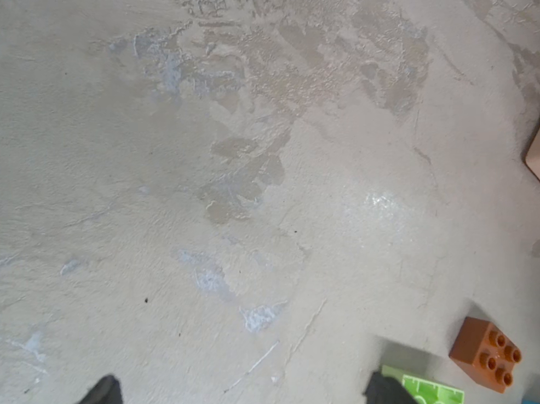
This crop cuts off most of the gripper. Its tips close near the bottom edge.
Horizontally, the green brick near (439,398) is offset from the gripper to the right.
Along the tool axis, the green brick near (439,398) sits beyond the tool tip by 0.080 meters.
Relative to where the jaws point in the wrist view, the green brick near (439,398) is 0.117 meters down.
